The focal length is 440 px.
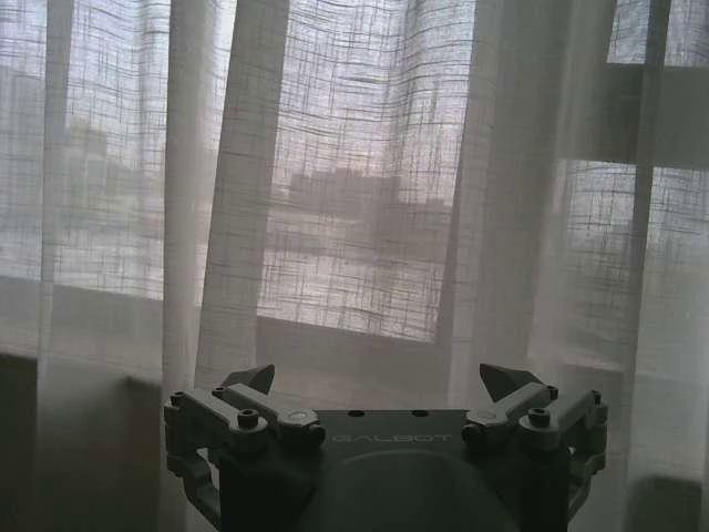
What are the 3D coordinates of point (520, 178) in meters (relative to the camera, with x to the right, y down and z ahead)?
(0.191, -0.110, 0.508)

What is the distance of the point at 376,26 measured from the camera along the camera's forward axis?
0.492m

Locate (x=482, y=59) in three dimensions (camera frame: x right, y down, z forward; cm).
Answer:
(12.8, -21.6, 43.9)

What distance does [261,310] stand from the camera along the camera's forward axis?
0.484m

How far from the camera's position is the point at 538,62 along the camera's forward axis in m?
0.502

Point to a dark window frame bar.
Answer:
[653, 143]

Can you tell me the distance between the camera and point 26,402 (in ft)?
1.947

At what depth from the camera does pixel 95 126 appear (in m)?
0.566

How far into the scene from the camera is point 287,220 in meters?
0.486

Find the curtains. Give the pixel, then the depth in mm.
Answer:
(366, 188), 496 mm

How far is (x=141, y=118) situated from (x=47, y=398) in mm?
397

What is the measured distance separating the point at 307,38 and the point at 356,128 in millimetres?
111

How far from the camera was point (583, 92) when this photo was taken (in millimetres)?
472

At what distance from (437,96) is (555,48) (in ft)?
0.552

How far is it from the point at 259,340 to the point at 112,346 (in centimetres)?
26.0

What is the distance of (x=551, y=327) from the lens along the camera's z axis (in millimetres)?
492
